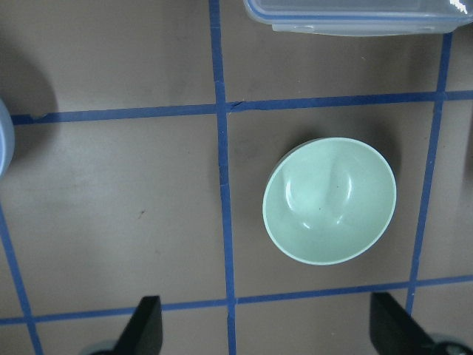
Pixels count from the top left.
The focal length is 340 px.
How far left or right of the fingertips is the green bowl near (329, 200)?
Right 92 mm
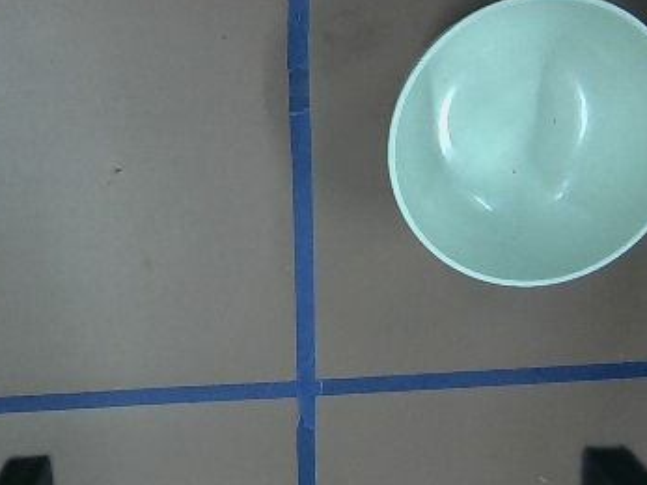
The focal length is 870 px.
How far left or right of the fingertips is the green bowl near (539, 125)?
Right 133 mm
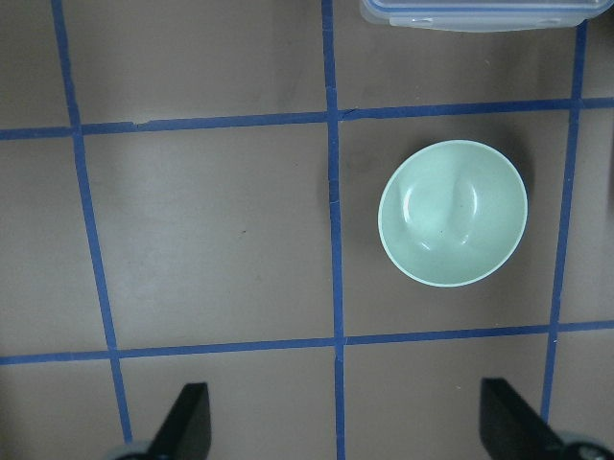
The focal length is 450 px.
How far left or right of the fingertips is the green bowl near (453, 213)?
Right 133 mm
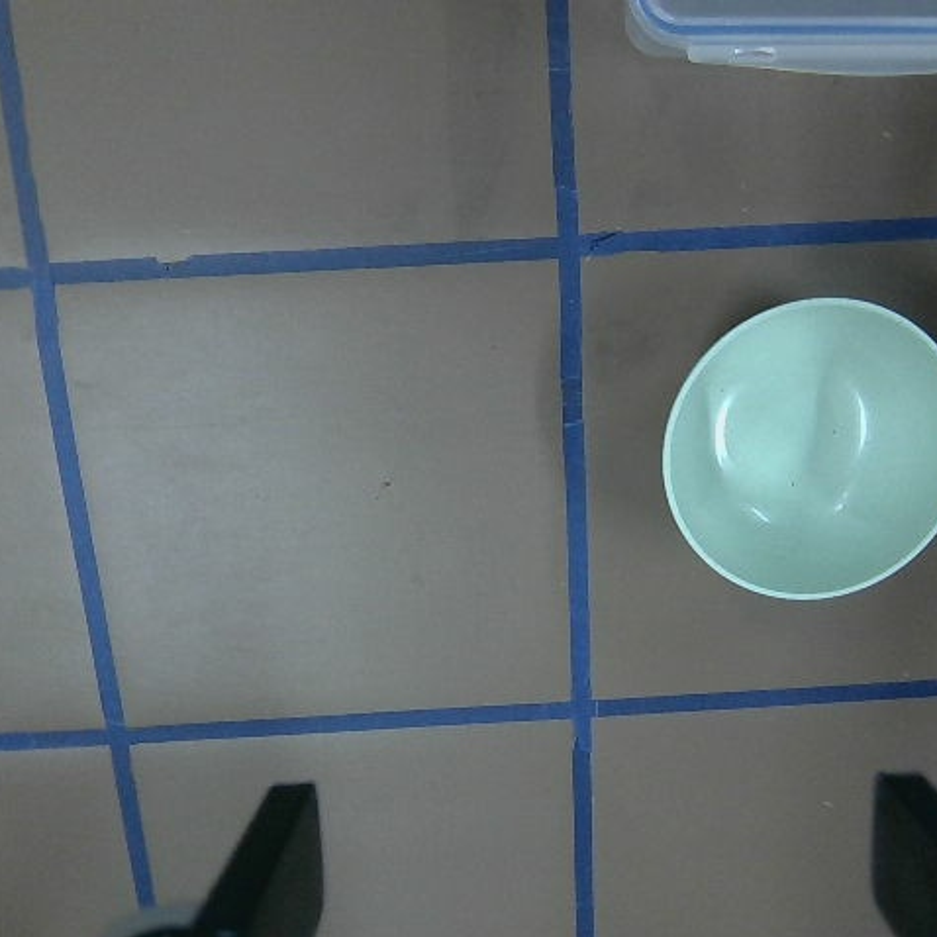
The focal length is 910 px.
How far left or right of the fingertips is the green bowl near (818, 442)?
Right 132 mm
